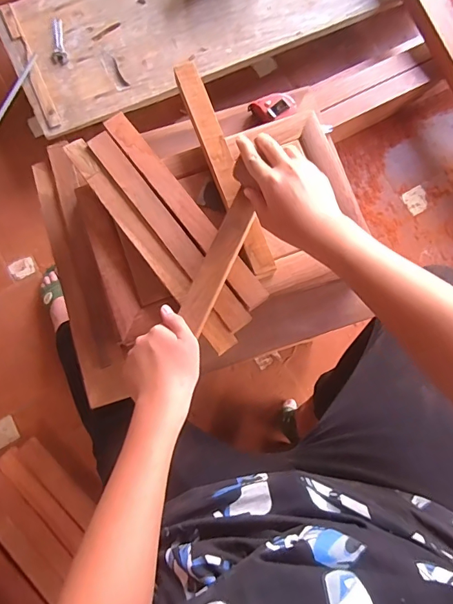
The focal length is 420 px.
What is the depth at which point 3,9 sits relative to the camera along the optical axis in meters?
1.200

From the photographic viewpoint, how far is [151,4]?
1.192 metres

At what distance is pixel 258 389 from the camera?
1.091 m

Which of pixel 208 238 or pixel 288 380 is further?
pixel 288 380

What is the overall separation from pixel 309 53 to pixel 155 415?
1.240 meters

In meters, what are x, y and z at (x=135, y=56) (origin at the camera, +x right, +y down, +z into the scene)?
(-0.249, -0.670, 1.157)

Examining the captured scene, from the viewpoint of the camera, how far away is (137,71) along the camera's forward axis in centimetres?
115.2

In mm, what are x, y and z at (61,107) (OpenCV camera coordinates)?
(-441, -520, 1130)

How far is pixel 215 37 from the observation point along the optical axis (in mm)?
1154

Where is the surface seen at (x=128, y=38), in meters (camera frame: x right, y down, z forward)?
(-0.271, -0.731, 1.175)

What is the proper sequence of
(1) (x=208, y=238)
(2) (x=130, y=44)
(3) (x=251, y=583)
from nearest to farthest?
(3) (x=251, y=583) < (1) (x=208, y=238) < (2) (x=130, y=44)

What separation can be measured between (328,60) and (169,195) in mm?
994

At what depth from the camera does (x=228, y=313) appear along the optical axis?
1.784ft

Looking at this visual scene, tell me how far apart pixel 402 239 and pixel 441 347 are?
2.943 feet

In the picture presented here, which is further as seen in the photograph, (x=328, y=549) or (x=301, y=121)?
(x=301, y=121)

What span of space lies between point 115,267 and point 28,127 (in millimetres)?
901

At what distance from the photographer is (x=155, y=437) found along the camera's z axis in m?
0.415

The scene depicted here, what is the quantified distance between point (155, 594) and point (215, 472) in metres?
0.126

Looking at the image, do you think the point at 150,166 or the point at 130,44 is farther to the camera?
the point at 130,44

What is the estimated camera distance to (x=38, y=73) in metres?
1.149

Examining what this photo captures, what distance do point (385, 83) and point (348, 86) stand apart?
4.09 inches

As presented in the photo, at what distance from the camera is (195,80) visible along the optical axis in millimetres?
610

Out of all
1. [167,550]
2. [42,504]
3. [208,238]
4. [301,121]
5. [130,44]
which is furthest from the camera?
[130,44]
